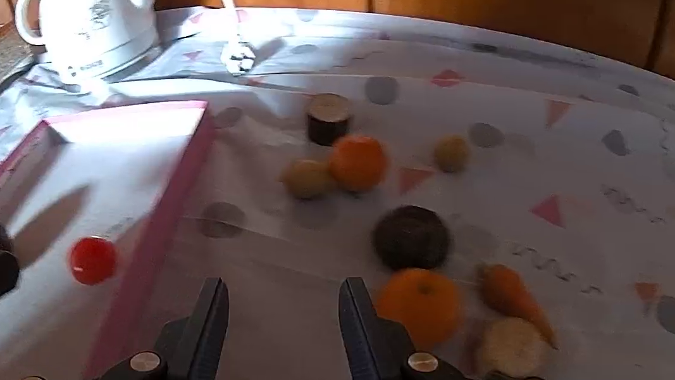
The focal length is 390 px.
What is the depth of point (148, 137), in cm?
32.3
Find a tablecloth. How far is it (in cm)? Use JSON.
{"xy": [576, 147], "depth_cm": 26.2}
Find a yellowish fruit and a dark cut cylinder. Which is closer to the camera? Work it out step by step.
Yellowish fruit: at (306, 178), depth ≈ 24.7 cm
Dark cut cylinder: at (329, 120), depth ≈ 28.0 cm
Depths: 24.7 < 28.0
Closer: yellowish fruit
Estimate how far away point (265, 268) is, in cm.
21.5
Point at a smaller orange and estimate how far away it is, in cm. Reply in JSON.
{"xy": [357, 160], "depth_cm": 24.1}
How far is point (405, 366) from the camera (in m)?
0.075
